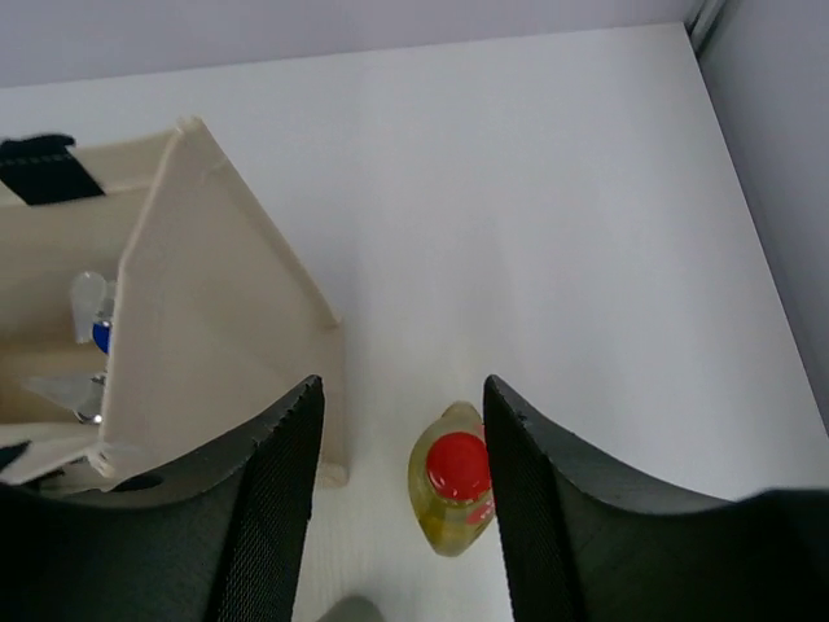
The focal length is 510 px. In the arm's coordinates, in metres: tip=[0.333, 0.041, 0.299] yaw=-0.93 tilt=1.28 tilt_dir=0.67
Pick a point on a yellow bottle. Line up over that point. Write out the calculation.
Yellow bottle: at (450, 485)
Where the gripper would land: (430, 479)
Error right in the picture ~ 0.014 m
Error up in the picture ~ -0.021 m
Picture right, in the arm's axes = (cos(yaw), sin(yaw)) = (cos(-0.93), sin(-0.93)) = (0.598, -0.802)
Picture up, in the arm's axes = (-sin(yaw), cos(yaw)) = (0.802, 0.598)
Move = error right * picture right + error up * picture up = 0.014 * (0.598, -0.802) + (-0.021) * (0.802, 0.598) = (-0.008, -0.024) m
Target = tip + move = (0.333, 0.041) + (-0.008, -0.024) = (0.325, 0.017) m
Distance to move = sqrt((-0.008)**2 + (-0.024)**2) = 0.025 m
Lined up to begin with (within 0.02 m)? 0.025 >= 0.02, so no
